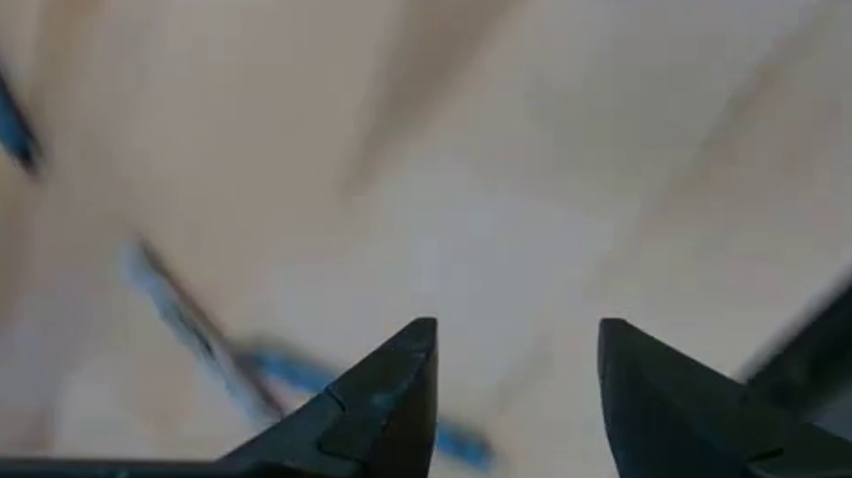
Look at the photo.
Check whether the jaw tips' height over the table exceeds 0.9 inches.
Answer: yes
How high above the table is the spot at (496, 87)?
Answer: approx. 0.0 inches
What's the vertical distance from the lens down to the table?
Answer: approx. 5.8 inches
